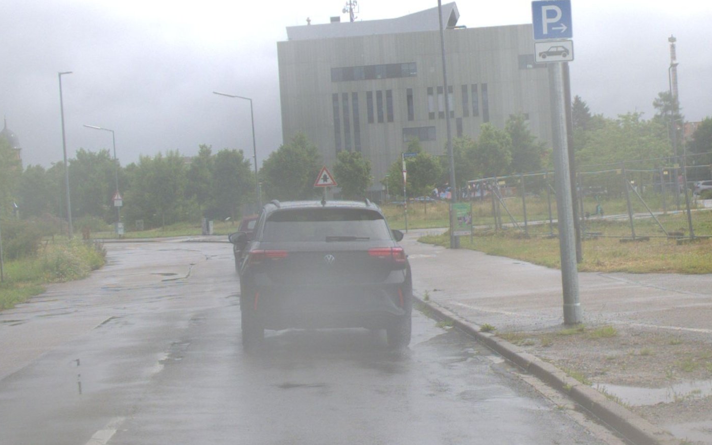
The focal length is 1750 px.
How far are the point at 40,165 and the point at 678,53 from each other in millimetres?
62015

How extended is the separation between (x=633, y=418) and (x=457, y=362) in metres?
6.09

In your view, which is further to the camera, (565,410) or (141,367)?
(141,367)

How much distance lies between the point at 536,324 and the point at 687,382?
509cm

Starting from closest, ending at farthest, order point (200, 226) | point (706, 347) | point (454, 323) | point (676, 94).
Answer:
point (706, 347) → point (200, 226) → point (676, 94) → point (454, 323)

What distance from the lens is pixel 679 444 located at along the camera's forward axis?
9.91 metres

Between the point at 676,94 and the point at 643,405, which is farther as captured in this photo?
the point at 676,94

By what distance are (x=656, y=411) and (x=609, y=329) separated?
19.6ft

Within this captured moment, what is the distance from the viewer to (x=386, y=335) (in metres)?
17.2

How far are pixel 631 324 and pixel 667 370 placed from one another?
3756 millimetres

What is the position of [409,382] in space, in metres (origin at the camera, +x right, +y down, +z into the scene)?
(0.54, 1.58, 17.36)

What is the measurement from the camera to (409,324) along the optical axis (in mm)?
17274

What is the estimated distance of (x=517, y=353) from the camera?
54.5 ft

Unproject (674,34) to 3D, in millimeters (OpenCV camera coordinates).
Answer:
(3324, -1948, 18250)

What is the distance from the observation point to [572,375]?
13627 mm

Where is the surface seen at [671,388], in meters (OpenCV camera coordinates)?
(2.34, 1.22, 12.93)

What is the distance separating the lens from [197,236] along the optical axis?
17.1 meters

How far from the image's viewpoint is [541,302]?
73.6 ft

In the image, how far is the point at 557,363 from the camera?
48.5ft

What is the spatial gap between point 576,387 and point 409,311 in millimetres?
4536

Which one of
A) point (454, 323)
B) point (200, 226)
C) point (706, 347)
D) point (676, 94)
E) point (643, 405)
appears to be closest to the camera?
point (643, 405)

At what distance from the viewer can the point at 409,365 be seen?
17.1m

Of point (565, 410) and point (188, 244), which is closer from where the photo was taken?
point (565, 410)
